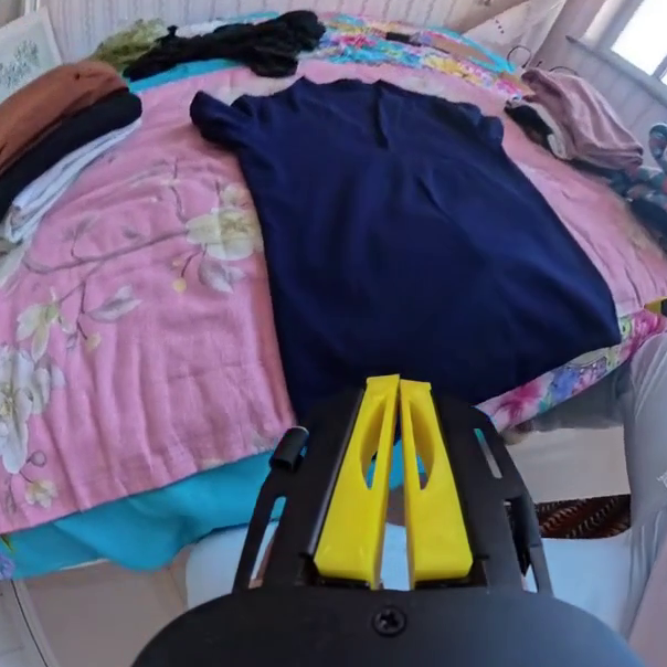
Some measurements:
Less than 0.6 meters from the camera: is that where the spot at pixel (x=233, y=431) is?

yep

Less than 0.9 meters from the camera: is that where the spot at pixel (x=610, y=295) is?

yep

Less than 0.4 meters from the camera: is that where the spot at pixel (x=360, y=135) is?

nope

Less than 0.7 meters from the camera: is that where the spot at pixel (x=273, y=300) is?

yep

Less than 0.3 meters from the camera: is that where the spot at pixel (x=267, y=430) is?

yep

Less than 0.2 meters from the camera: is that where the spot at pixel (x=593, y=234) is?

nope

